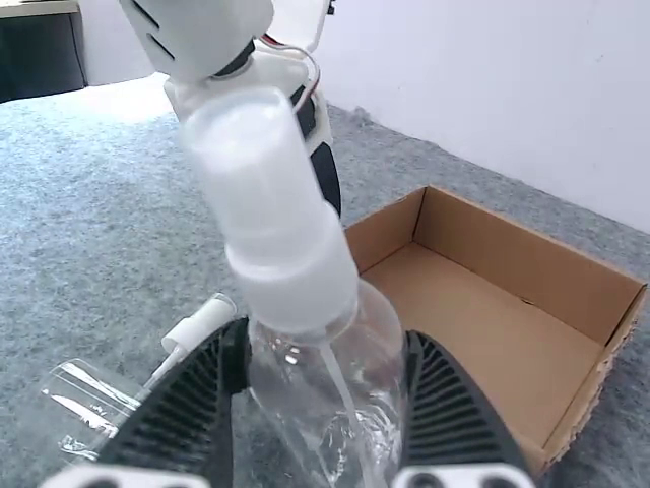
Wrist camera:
I need the depth offset of point 538,28 relative to point 602,454, please. (in centimetres)
=> 17.5
which one closer to camera, point 358,29 or point 10,147?
=> point 10,147
Which one is closer to the lens, point 404,173 or point 530,287, in this image?
=> point 530,287
